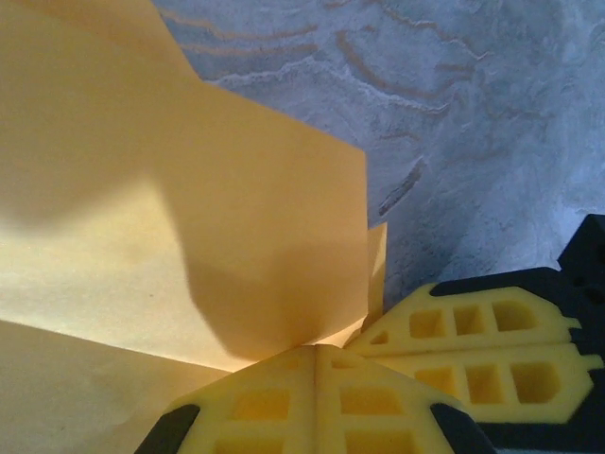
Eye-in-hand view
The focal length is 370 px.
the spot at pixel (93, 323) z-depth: 0.066 metres.
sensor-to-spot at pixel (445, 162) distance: 0.126 metres.
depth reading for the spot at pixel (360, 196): 0.098 metres.
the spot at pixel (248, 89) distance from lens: 0.073 metres.
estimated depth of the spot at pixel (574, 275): 0.126 metres.
